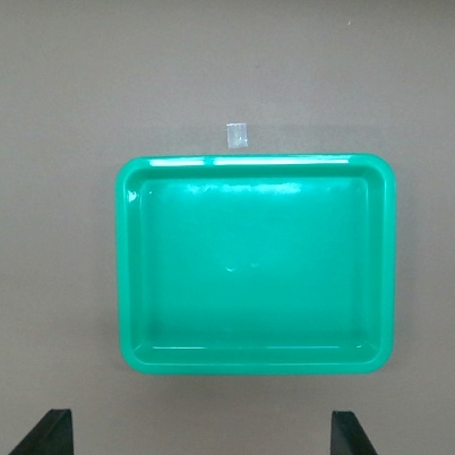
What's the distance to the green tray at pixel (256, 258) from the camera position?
56.1 centimeters
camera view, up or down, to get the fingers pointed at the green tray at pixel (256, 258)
Up
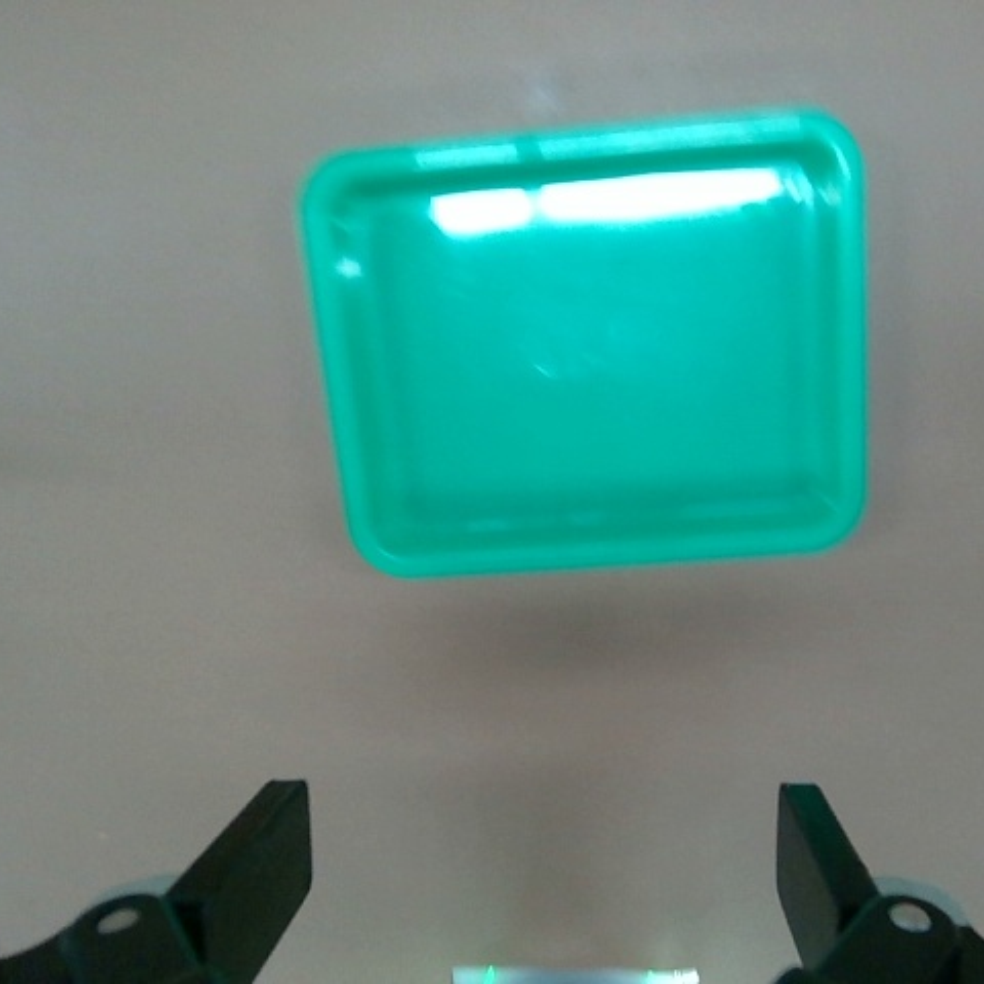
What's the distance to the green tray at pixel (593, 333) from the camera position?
51.1 centimeters
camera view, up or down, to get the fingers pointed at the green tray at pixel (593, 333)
Up
